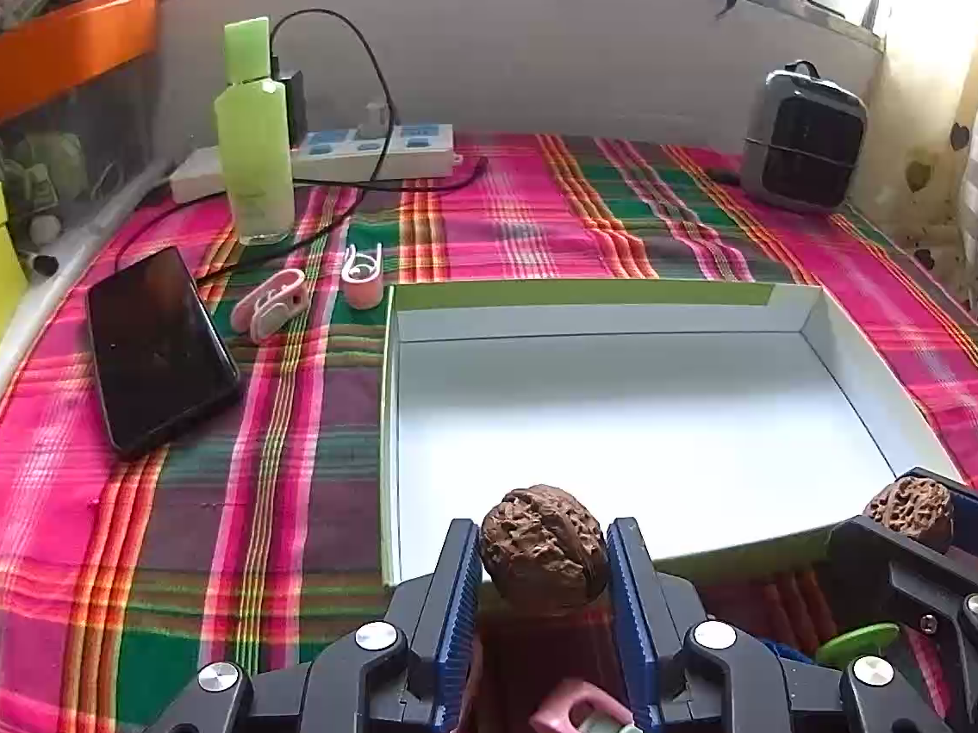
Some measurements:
[request] From the camera's point of view, is the plaid cloth or the walnut farther away?
[reply] the plaid cloth
[request] Any idea how wide the walnut is?
[reply] ~0.027 m
[request] I want to know how far the walnut seen at (542, 547) is from the plaid cloth seen at (197, 547).
[reply] ~0.150 m
